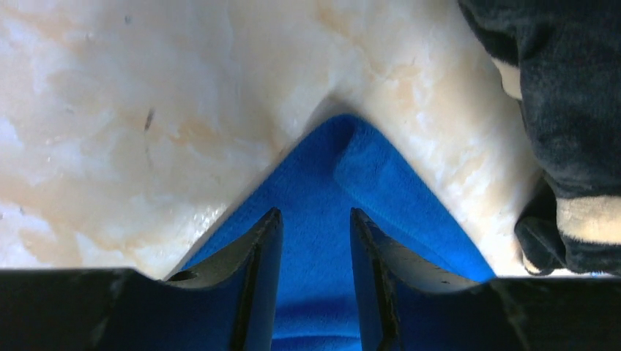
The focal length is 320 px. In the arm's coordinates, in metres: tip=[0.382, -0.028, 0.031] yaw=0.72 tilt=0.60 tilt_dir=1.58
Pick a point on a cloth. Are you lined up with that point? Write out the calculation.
Cloth: pixel (343, 172)
Spot straight below the gripper: (302, 200)
Gap right in the picture ≈ 0.023 m
Gap up in the picture ≈ 0.013 m
Picture right, in the arm's axes = (cos(yaw), sin(yaw)) = (cos(0.72), sin(0.72)) = (0.752, 0.659)
Picture up, in the arm's axes = (-sin(yaw), cos(yaw)) = (-0.659, 0.752)
Move = gap right * picture right + gap up * picture up = 0.023 * (0.752, 0.659) + 0.013 * (-0.659, 0.752) = (0.009, 0.025) m
New position = tip + move = (0.382, -0.028) + (0.009, 0.025) = (0.391, -0.003) m
Length of the move = sqrt(0.009^2 + 0.025^2) = 0.027 m
Lined up (within 0.02 m)? 0.027 >= 0.02, so no
